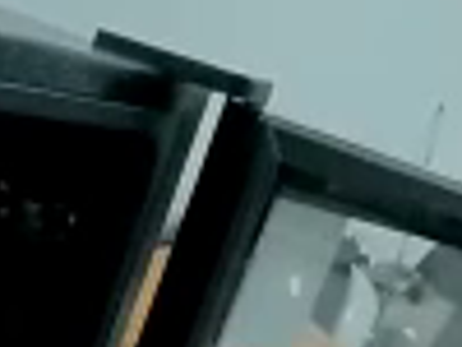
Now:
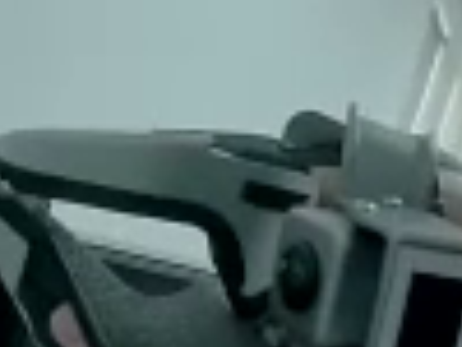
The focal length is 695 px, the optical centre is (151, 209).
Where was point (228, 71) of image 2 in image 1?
out of view
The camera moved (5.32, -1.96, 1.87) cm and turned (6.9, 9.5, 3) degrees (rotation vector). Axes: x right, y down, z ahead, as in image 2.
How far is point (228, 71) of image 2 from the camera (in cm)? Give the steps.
Match in image 1: out of view, so can't triangulate
Estimated depth ~ 174.2 cm
